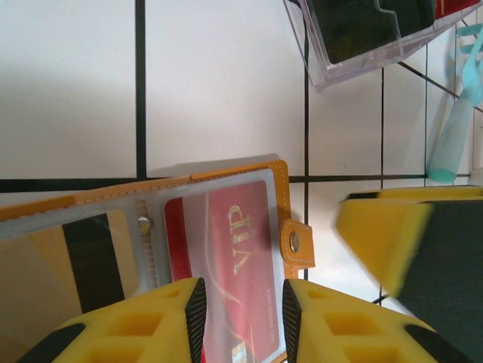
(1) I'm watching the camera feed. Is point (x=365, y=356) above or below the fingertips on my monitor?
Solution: Point (x=365, y=356) appears below the fingertips in the camera image.
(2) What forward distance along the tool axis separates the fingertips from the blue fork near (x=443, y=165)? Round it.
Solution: 20 centimeters.
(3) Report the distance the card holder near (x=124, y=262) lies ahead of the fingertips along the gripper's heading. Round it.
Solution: 1 centimeter.
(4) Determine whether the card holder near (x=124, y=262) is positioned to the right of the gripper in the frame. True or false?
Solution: False.
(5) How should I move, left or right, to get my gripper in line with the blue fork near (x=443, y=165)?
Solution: Right.
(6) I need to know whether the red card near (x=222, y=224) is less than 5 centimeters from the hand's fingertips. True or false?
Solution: True.
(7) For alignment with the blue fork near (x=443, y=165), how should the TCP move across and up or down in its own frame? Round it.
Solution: The gripper should go 20 centimeters to the right and 4 centimeters down.
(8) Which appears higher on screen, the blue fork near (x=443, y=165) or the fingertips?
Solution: The blue fork near (x=443, y=165) is higher in the photo.
